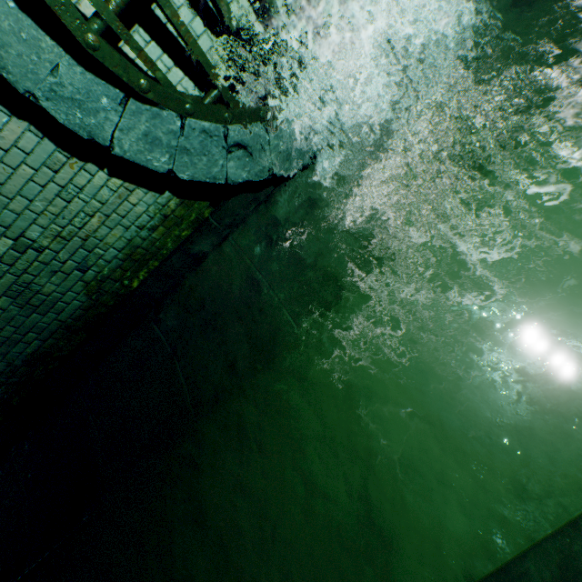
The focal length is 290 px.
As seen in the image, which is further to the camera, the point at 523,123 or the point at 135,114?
the point at 523,123

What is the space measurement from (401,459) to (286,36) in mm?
3052

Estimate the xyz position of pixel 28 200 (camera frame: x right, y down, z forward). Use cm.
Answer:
(-207, -72, 230)

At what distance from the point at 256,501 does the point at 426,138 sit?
10.7 feet

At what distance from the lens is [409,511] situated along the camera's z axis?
5.32ft

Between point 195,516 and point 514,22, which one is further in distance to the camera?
point 514,22

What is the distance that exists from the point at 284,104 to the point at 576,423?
2.90 meters

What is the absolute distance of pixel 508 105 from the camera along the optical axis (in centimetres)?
233

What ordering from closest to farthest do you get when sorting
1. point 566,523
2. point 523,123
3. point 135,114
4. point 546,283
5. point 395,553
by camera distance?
point 566,523
point 395,553
point 546,283
point 135,114
point 523,123

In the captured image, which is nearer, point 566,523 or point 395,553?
point 566,523

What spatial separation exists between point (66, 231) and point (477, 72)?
152 inches

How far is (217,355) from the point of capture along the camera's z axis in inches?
110

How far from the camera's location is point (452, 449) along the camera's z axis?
64.8 inches

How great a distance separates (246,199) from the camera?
2965 mm

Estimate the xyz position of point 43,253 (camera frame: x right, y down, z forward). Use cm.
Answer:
(-219, -33, 257)

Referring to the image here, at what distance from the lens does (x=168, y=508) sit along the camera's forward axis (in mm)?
2486

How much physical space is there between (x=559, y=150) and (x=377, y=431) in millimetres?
2368

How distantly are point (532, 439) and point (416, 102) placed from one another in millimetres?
2773

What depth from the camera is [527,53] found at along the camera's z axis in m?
2.42

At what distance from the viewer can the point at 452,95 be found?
258 cm

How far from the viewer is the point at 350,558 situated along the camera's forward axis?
1668 millimetres

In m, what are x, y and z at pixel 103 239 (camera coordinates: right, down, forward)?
(-1.75, -0.48, 2.71)

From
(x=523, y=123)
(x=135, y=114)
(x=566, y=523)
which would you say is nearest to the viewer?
(x=566, y=523)
